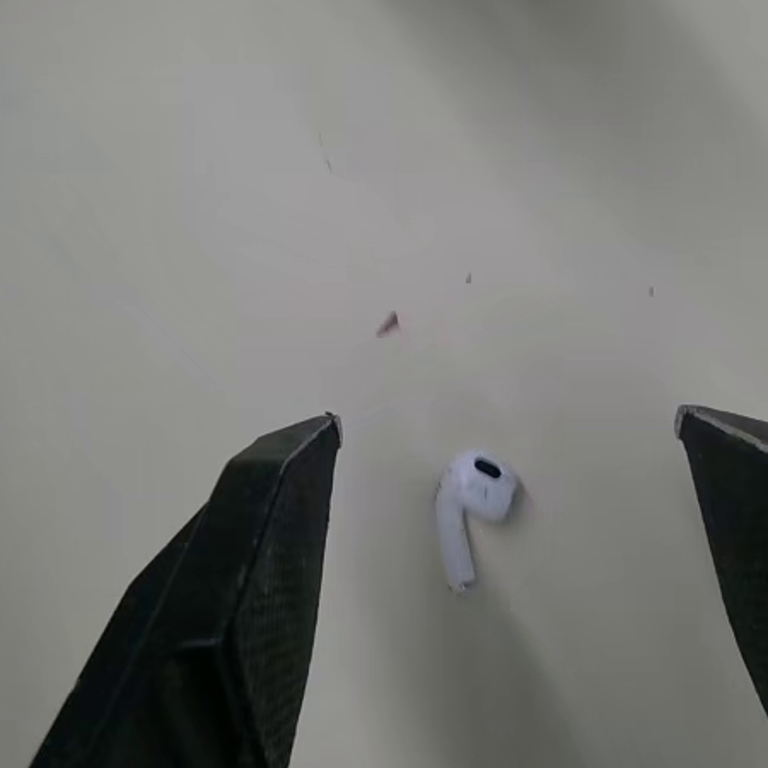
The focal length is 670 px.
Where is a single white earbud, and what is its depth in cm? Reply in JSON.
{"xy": [478, 490], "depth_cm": 13.1}
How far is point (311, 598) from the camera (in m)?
0.08
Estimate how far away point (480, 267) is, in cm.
15.1
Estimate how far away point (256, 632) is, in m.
0.07
